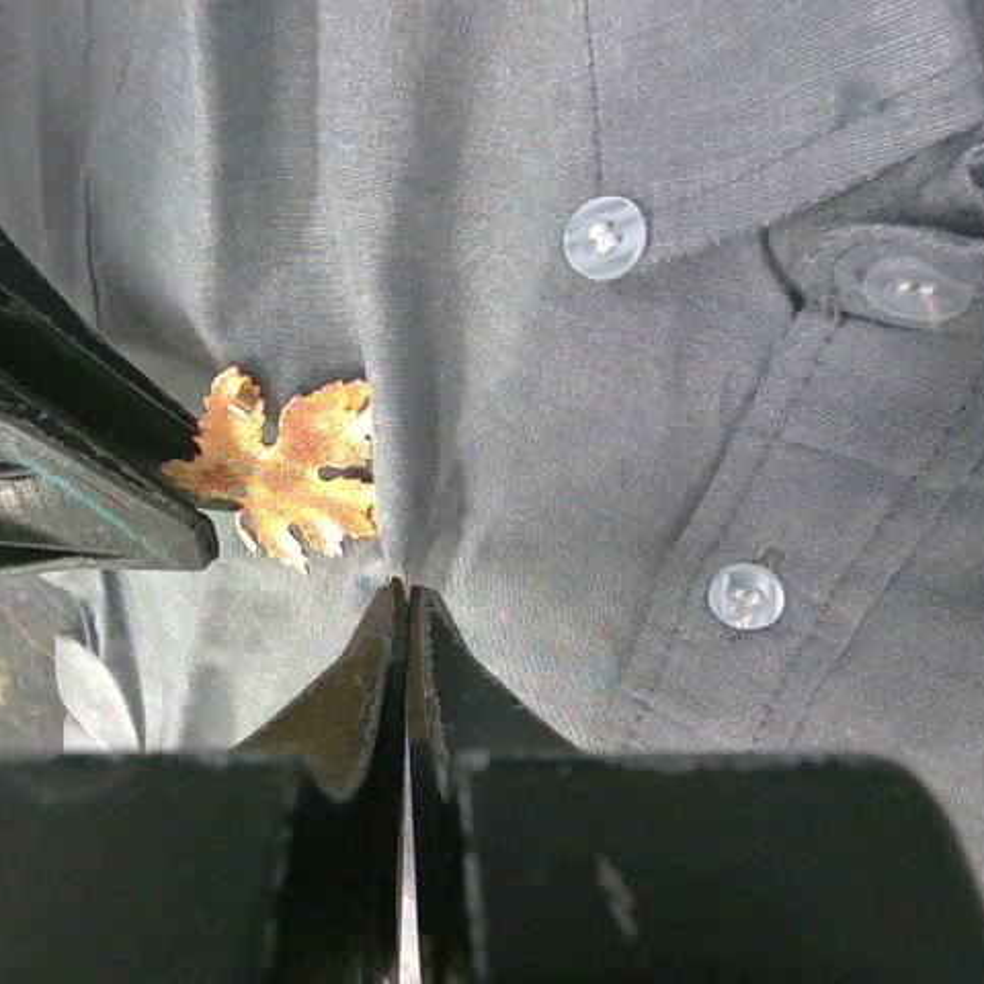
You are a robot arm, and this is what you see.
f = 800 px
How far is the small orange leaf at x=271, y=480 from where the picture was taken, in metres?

0.168 m, roughly.

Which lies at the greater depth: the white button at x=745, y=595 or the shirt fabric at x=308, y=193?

It would be the shirt fabric.

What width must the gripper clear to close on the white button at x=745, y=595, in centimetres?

1.1 cm, roughly.

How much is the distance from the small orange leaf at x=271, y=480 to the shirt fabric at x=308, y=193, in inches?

It's about 2.3 in.

